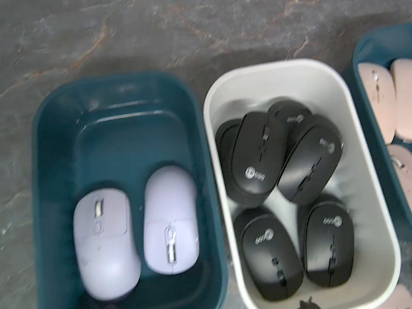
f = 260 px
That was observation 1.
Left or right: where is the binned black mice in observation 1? right
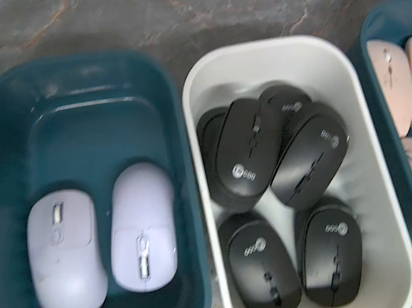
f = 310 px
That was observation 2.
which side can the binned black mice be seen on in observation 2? right
